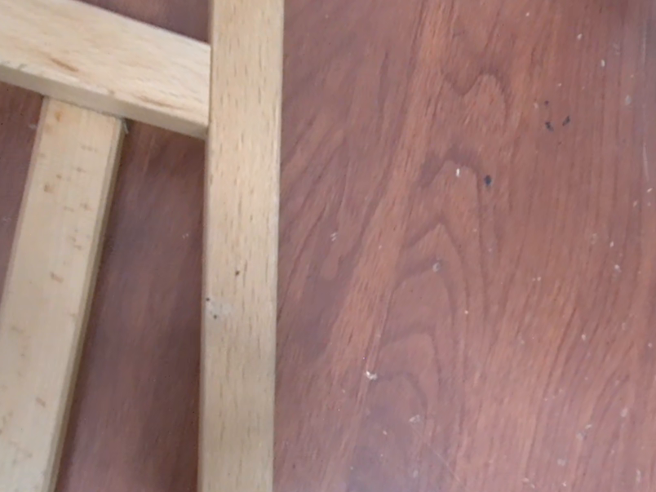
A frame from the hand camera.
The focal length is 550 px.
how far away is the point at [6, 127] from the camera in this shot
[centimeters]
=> 16.0 cm
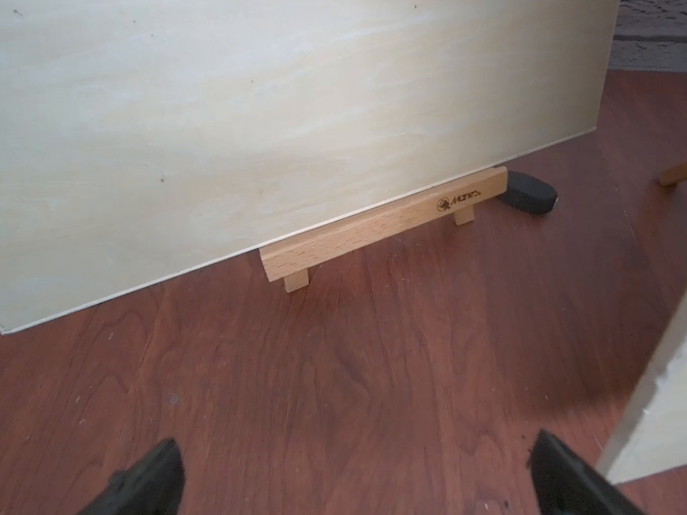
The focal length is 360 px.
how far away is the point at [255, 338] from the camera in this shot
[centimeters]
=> 27.1 cm
